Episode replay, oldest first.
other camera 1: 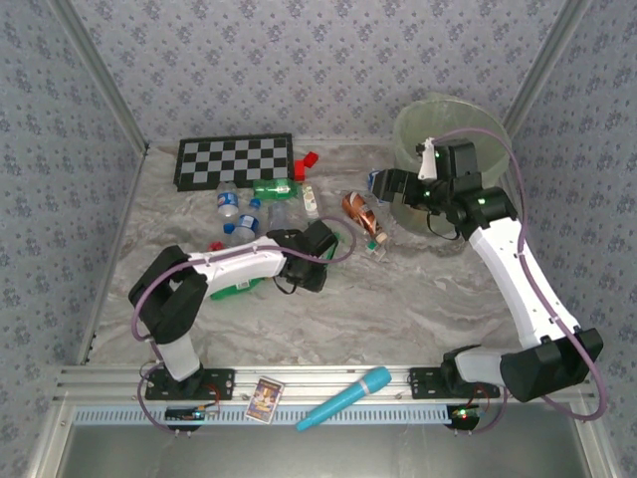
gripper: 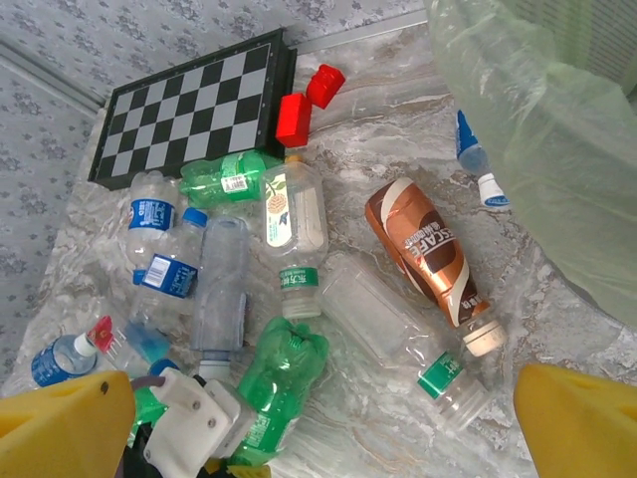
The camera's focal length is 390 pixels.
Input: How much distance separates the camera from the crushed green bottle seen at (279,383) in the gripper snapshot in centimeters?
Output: 33.9
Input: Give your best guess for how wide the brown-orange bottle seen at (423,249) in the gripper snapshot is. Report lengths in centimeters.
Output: 5.0
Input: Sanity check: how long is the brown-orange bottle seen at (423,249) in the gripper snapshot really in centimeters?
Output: 16.3
